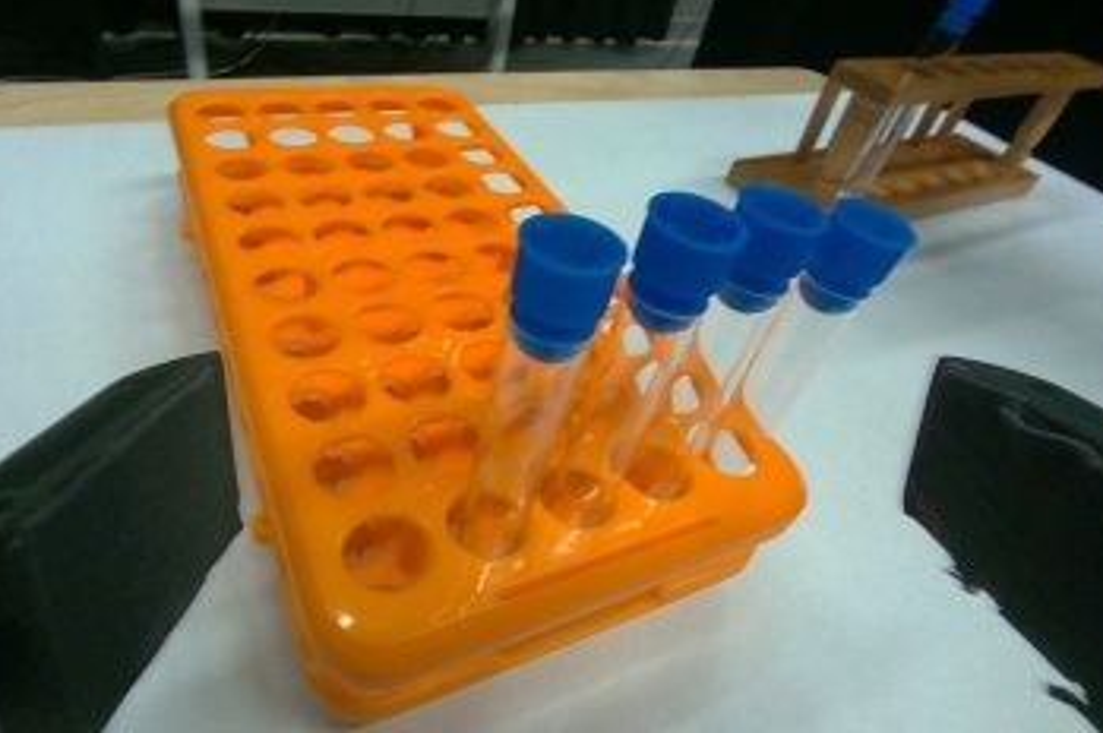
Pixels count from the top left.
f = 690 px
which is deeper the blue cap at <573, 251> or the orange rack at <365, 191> the orange rack
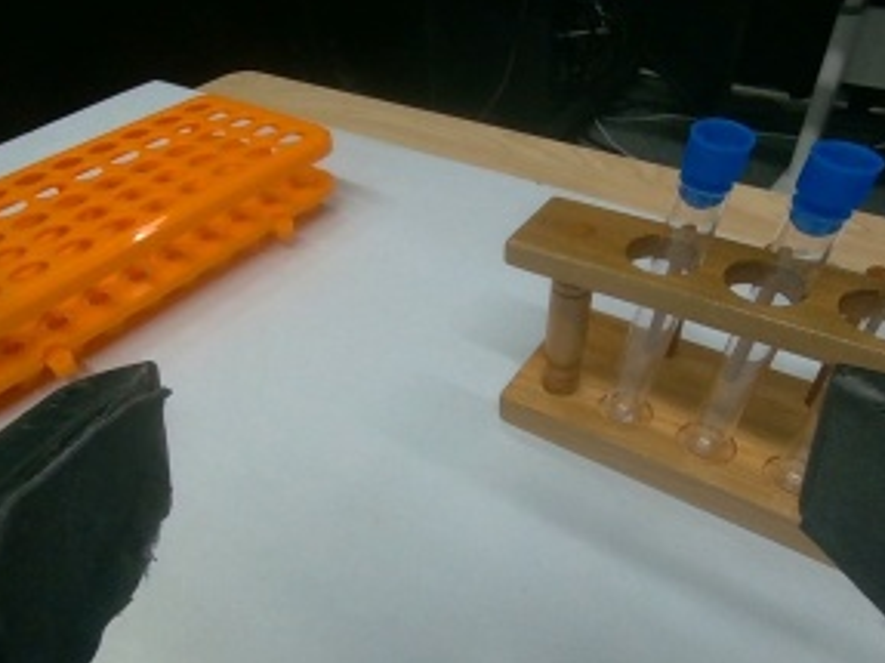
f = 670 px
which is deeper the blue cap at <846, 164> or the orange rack the orange rack
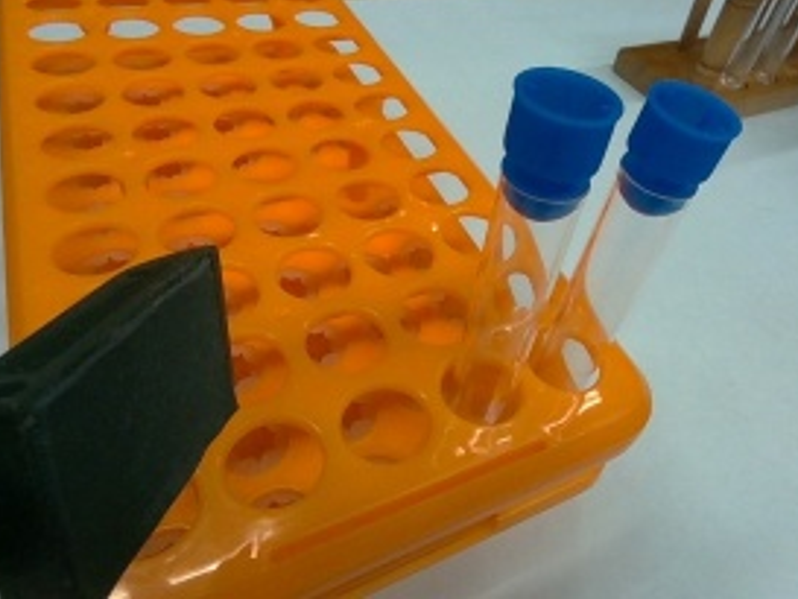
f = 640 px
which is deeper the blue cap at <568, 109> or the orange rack the orange rack
